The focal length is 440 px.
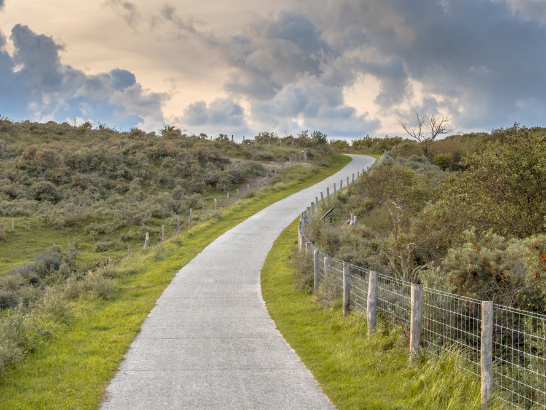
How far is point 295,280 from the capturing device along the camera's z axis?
42.7 ft

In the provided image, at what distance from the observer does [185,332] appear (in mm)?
8705

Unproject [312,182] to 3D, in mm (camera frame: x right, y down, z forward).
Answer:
(3714, -2151, 42034)

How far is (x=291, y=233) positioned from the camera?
22.0m

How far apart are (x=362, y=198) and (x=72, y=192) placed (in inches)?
930

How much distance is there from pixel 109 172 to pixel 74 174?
321 centimetres

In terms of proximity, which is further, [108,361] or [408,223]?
[408,223]

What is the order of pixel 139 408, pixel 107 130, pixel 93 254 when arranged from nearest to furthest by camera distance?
pixel 139 408
pixel 93 254
pixel 107 130

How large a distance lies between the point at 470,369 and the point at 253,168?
4243 centimetres

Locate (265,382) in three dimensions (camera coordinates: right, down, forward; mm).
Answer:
(-108, 2560, 6413)

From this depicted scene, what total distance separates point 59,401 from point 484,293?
23.4 ft

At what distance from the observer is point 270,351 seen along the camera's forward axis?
25.3 feet

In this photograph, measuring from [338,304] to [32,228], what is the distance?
24.7 meters

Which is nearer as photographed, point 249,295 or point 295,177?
point 249,295

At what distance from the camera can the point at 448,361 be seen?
21.1 ft

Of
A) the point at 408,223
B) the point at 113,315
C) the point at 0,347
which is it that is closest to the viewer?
the point at 0,347

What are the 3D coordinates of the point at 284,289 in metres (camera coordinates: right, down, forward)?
(0.33, 2.38, 12.54)

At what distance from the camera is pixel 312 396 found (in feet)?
19.7

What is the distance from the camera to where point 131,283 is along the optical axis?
13.4 metres

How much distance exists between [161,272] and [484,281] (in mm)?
10027

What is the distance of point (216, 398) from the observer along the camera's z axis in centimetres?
582

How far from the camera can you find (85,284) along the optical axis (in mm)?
12134

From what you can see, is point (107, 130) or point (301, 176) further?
point (107, 130)
